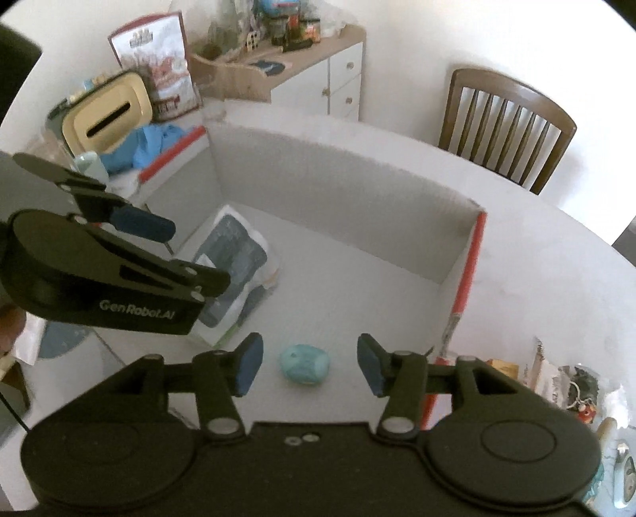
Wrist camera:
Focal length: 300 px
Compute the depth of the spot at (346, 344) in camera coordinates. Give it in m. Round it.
It's 0.25 m away.
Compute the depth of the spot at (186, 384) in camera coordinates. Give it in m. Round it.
It's 0.08 m away.
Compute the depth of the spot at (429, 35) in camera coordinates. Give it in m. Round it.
It's 0.68 m away.
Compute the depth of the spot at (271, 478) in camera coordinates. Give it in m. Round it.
It's 0.04 m away.
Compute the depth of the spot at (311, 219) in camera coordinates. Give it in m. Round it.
It's 0.30 m away.
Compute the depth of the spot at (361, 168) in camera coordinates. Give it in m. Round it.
It's 0.23 m away.
